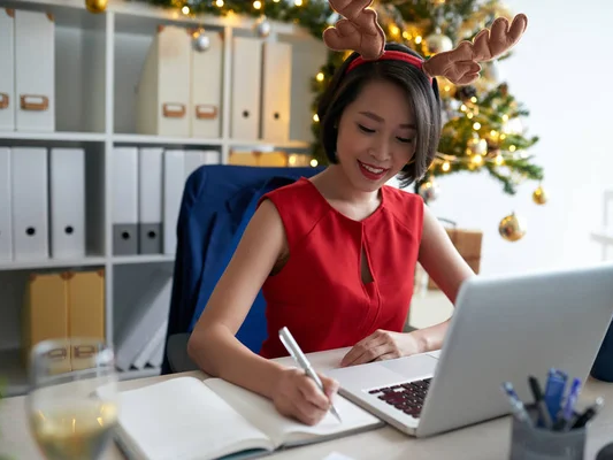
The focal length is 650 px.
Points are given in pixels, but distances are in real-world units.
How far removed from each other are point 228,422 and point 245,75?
192cm

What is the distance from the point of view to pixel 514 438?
2.00 ft

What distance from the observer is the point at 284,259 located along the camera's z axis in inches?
51.7

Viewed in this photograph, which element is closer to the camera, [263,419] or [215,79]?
[263,419]

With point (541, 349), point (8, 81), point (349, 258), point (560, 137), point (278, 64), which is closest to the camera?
point (541, 349)

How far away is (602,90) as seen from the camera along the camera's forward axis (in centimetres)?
394

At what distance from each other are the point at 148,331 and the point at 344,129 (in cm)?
148

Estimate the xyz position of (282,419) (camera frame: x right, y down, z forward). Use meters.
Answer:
(-0.03, 0.23, 0.79)

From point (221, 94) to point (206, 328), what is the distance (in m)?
1.56

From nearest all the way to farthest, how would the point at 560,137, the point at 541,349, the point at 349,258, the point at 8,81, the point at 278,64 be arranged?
the point at 541,349, the point at 349,258, the point at 8,81, the point at 278,64, the point at 560,137

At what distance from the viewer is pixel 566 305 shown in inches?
29.8

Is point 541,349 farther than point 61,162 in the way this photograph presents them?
No

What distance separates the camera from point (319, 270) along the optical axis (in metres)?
1.27

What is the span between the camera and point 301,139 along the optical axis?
2.83 m

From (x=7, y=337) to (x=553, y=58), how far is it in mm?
3200

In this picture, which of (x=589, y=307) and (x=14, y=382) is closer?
(x=589, y=307)

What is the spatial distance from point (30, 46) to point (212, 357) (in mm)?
1611

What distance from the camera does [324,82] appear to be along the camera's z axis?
101 inches

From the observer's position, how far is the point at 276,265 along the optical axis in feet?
4.33

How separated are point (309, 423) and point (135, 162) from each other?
1.77m

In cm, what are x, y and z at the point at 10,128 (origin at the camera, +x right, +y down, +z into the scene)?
(-99, -34, 219)

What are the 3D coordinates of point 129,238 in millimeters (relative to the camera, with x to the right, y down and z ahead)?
(-650, 32, 2406)

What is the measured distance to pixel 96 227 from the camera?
8.04 ft
